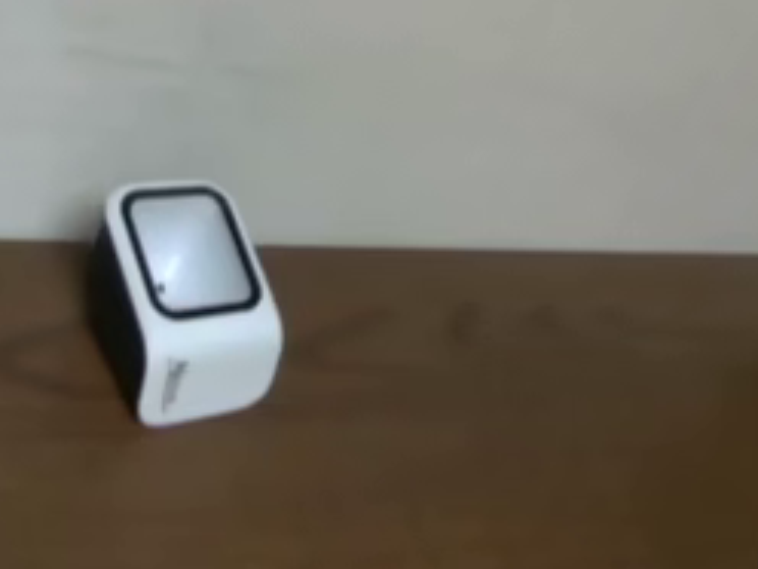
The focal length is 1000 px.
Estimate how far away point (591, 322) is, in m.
0.784
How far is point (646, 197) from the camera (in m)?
0.850
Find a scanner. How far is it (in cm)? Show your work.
Pixel: (187, 304)
Edges: (137, 185), (221, 415)
Apparent size = √((221 - 137)² + (415 - 185)²) = 245 px
Actual size ≈ 14.0 cm
Depth = focal length × actual size / apparent size = 1000 × 14.0 / 245 = 57.1 cm
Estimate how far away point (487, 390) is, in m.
0.677
